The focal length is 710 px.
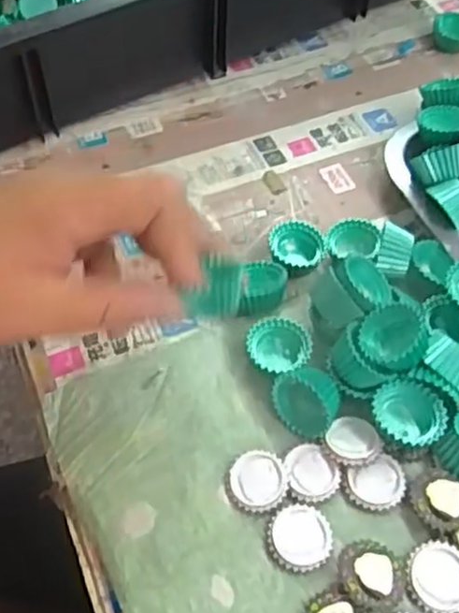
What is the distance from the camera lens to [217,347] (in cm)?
37.2

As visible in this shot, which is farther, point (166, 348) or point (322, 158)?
point (322, 158)

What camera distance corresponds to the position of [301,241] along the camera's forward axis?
40.7 centimetres

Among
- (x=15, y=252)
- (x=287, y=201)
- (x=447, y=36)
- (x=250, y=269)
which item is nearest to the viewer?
(x=15, y=252)

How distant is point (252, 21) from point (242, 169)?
107 millimetres

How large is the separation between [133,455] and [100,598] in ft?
0.203

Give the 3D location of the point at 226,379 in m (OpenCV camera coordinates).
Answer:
(-0.002, 0.037, 0.366)

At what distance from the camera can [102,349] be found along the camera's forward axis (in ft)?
1.217

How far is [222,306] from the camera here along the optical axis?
0.296 meters

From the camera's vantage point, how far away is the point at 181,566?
0.313 meters

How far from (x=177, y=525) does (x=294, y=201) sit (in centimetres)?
20.9

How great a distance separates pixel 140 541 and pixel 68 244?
0.136 m

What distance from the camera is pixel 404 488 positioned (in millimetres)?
330

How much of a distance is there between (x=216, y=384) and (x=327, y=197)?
0.486ft

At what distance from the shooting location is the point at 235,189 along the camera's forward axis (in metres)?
0.442

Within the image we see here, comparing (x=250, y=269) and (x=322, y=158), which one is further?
(x=322, y=158)

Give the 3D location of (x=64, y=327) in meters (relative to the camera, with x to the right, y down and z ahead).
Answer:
(-0.067, 0.008, 0.284)

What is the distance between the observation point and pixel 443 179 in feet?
1.339

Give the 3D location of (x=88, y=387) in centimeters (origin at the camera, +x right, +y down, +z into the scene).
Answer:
(-7.0, 4.0, 35.3)

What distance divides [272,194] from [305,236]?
50mm

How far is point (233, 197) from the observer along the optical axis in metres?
0.438

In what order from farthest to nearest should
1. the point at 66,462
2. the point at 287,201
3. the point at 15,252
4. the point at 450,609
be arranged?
the point at 287,201 > the point at 66,462 > the point at 450,609 > the point at 15,252

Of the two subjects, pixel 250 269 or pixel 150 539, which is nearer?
pixel 150 539
